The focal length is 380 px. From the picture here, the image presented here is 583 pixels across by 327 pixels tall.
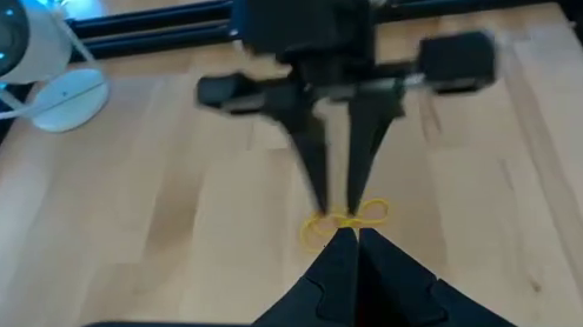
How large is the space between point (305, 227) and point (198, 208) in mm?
114

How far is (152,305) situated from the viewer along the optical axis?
0.340 meters

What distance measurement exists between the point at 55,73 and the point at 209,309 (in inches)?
13.27

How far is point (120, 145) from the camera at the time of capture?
46.4cm

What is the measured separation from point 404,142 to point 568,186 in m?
0.150

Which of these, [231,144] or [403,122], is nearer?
[403,122]

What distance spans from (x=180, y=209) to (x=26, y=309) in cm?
16.8

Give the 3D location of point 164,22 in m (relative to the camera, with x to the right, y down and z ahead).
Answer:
(-0.183, -0.203, 0.567)

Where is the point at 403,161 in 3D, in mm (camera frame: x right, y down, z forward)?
(111, -2, 373)

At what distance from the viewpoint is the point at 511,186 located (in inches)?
13.19

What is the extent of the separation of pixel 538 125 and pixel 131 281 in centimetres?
42.2

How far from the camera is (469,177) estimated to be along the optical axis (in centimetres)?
34.9

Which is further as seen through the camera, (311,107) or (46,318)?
(46,318)

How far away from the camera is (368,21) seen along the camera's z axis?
223 millimetres

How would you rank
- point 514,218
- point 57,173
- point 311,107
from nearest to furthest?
1. point 311,107
2. point 514,218
3. point 57,173

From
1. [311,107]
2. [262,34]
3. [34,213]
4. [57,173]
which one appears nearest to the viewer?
[262,34]

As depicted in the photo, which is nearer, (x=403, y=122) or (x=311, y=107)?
(x=311, y=107)

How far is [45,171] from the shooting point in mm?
464

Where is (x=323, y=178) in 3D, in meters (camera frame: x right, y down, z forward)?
(0.021, 0.010, 0.246)

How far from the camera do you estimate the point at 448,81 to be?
0.202 m

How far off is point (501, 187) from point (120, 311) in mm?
362

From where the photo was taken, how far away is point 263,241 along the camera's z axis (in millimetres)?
354

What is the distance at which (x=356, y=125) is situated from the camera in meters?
0.228
